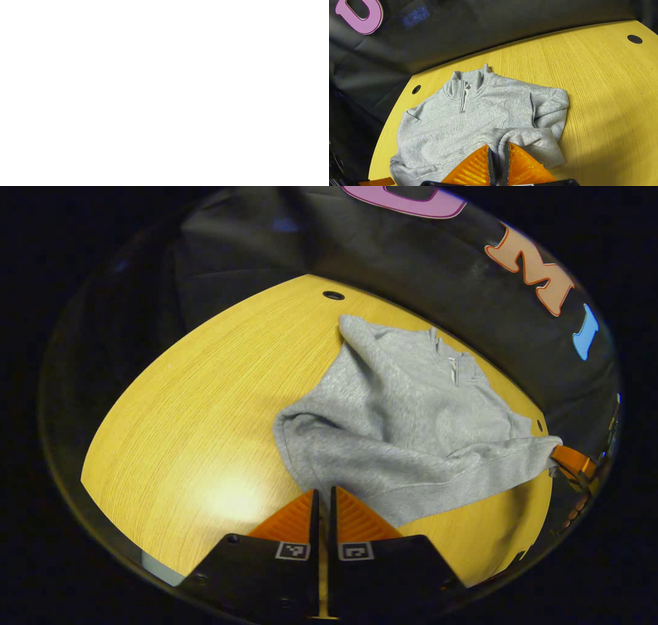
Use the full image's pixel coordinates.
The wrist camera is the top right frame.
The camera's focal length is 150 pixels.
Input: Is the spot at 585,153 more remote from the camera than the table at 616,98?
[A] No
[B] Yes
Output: A
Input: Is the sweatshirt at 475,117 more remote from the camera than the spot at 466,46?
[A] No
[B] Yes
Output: A
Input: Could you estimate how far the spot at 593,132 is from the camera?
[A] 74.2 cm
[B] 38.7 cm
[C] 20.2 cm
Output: C
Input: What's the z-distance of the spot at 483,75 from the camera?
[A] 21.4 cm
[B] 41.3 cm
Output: B
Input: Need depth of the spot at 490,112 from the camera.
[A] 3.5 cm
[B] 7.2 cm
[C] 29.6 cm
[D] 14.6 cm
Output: C
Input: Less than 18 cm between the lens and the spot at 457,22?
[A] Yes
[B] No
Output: B
